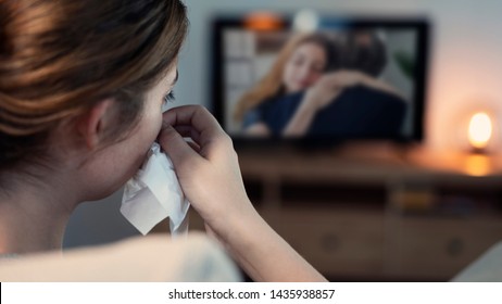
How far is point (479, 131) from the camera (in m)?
2.283
